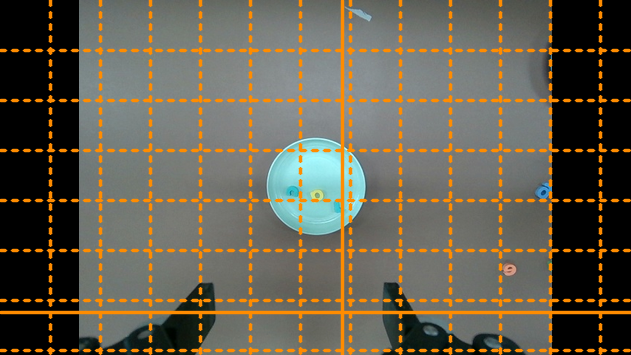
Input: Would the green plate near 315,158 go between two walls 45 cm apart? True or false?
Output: true
